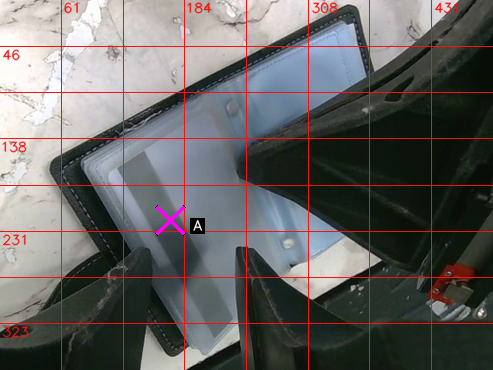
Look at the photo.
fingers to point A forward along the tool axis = 0.6 inches
